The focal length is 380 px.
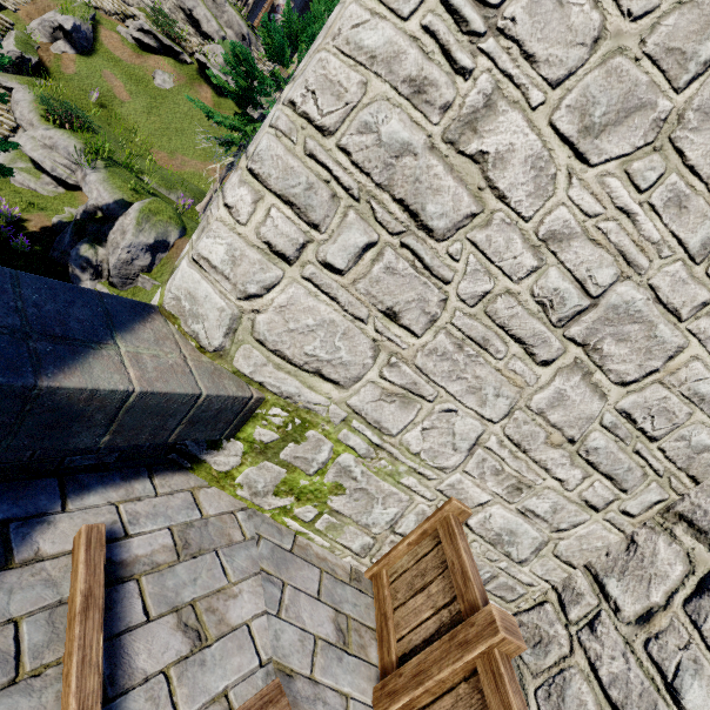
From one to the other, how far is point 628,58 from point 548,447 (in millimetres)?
2702

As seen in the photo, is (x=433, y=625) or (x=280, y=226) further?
(x=433, y=625)

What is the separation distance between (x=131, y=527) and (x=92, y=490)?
0.37 m

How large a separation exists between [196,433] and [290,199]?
1786 mm

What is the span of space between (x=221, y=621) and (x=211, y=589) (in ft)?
0.68

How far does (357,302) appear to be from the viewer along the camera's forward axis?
8.82 feet

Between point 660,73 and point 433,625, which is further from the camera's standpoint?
point 433,625

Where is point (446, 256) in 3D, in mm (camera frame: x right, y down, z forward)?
(622, -675, 2580)

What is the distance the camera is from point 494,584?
12.7 ft

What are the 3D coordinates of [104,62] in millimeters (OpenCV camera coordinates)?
(-13385, -15585, 19581)

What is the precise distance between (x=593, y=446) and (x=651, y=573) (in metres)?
1.24

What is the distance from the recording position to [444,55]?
2.14m

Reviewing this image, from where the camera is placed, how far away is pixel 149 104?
20.2 m

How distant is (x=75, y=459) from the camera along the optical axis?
2538 mm

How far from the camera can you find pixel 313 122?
91.6 inches

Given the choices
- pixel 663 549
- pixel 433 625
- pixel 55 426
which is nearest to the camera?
pixel 55 426

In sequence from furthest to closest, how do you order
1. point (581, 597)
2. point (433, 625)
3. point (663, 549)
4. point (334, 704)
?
point (581, 597) > point (663, 549) > point (433, 625) > point (334, 704)

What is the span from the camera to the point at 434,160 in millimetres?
2345

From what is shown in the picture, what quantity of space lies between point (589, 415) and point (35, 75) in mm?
26442

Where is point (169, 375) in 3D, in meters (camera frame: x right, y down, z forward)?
(-1.18, 0.13, 2.38)

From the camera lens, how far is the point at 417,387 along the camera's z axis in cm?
297

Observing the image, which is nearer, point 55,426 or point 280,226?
point 55,426

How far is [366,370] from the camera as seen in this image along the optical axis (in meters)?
2.90
